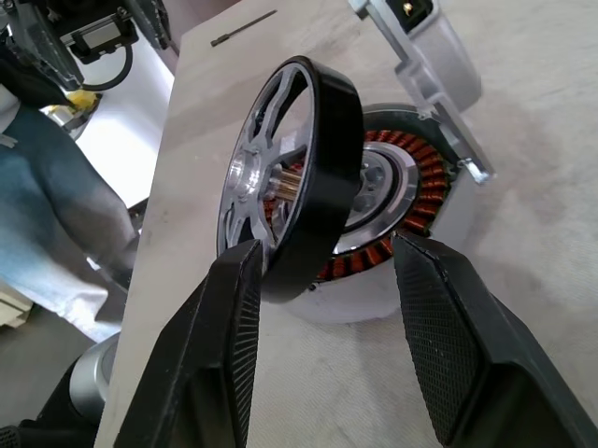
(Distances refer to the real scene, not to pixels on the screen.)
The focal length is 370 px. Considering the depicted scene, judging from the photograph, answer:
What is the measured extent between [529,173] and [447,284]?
0.094 meters

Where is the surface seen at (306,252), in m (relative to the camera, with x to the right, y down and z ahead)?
(0.002, 0.009, 0.101)

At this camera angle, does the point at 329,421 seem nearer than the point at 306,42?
Yes

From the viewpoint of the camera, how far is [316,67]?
0.363 feet

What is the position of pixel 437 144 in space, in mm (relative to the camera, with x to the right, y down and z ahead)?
(54, -30, 144)

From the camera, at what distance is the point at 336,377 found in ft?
0.410

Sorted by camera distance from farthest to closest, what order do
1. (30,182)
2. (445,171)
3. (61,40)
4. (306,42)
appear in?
(30,182) → (306,42) → (61,40) → (445,171)

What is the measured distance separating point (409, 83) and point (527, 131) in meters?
0.065

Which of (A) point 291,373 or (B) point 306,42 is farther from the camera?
(B) point 306,42

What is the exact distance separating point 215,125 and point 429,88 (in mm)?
232

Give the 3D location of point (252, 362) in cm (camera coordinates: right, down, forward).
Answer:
(-0.9, 2.9, 7.5)

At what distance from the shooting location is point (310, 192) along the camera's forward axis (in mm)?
95

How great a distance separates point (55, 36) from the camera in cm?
18.1

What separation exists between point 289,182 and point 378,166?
0.040 meters

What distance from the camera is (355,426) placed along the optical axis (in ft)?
0.370

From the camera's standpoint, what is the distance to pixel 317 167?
0.094 m

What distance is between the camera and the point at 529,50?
17.8cm

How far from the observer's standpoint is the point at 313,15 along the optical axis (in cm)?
37.4

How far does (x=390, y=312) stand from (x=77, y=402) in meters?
0.301

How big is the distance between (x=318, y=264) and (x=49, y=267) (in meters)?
0.906

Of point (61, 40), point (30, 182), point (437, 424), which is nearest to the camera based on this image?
point (437, 424)

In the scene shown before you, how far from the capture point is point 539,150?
0.140 m

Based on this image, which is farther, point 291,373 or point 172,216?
point 172,216
